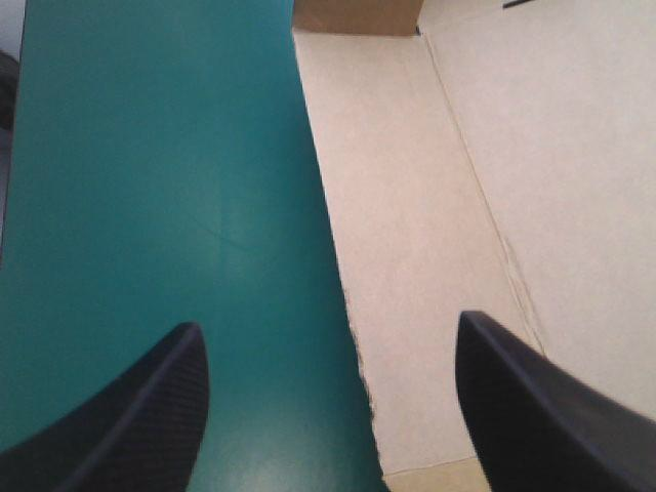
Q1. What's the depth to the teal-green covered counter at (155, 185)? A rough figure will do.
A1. 39 cm

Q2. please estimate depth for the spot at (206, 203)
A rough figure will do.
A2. 37 cm

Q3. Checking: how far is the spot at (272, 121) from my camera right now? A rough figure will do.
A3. 38 cm

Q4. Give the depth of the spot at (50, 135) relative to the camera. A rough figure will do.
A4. 44 cm

